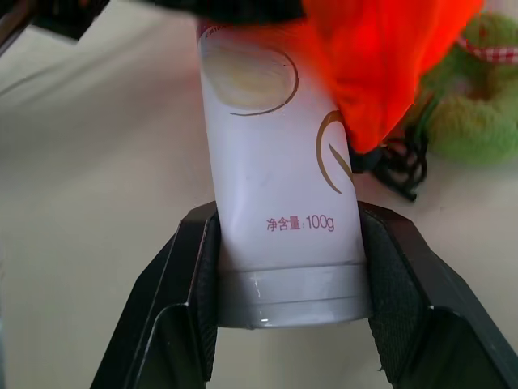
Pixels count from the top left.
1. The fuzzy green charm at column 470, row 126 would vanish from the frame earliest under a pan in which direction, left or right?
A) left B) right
A
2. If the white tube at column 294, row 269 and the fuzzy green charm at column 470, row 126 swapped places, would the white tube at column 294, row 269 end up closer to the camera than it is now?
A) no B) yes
A
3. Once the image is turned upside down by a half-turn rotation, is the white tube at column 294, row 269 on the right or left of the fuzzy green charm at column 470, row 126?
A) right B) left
A
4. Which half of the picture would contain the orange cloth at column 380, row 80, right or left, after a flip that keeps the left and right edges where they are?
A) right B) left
A
